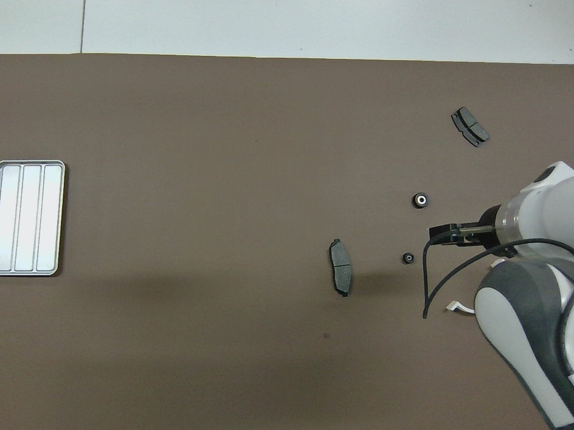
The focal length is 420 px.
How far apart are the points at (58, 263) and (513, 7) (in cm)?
116.2
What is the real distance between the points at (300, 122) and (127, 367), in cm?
62.5
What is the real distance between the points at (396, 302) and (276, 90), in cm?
52.4
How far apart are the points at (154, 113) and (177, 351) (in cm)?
50.9
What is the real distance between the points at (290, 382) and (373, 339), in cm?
18.9
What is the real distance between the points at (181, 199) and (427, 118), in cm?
56.5
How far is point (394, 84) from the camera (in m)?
0.93
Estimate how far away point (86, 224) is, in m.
0.87
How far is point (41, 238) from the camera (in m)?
0.86
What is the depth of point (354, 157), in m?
0.90
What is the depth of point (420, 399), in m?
0.83
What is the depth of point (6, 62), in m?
0.93
